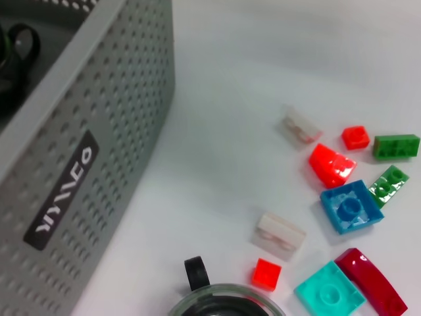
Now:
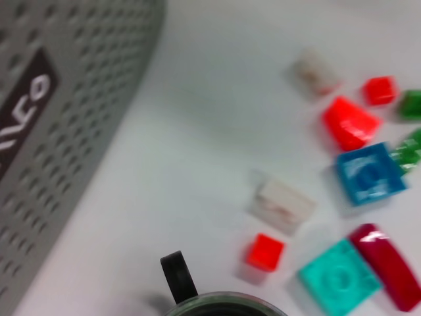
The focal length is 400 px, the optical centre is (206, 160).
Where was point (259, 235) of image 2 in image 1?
[259, 260]
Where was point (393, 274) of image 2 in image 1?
[374, 289]
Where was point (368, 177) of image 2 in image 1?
[350, 209]
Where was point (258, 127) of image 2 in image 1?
[255, 172]
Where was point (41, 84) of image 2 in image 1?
[88, 153]
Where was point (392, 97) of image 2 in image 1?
[366, 142]
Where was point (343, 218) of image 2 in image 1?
[331, 245]
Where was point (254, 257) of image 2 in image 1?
[256, 278]
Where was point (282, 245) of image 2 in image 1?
[279, 268]
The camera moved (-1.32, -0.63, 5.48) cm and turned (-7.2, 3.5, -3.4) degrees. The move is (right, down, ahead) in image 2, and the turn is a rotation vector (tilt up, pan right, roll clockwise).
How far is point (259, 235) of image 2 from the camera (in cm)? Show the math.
Match in image 1: (259, 260)
Lens distortion: small
Without the rotation = (259, 260) rotated by (7.2, -3.5, 3.4) degrees = (229, 210)
Shift in x = 229 − 259 = -30 px
Pixels from centre = 229 − 206 = 23 px
Depth = (focal length × move right − pixels from centre × move ahead) ÷ shift = (400 × (-1.32) − 23 × 5.48) ÷ (-30) = (-528 − 126.04) ÷ (-30) = -654.04 ÷ (-30) = 21.8 cm
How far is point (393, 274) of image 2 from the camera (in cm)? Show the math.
Match in image 1: (374, 289)
Lens distortion: small
Without the rotation = (374, 289) rotated by (7.2, -3.5, 3.4) degrees = (335, 242)
Shift in x = 335 − 393 = -58 px
Pixels from centre = 335 − 206 = 129 px
Depth = (focal length × move right − pixels from centre × move ahead) ÷ shift = (400 × (-1.32) − 129 × 5.48) ÷ (-58) = (-528 − 706.92) ÷ (-58) = -1234.92 ÷ (-58) = 21.3 cm
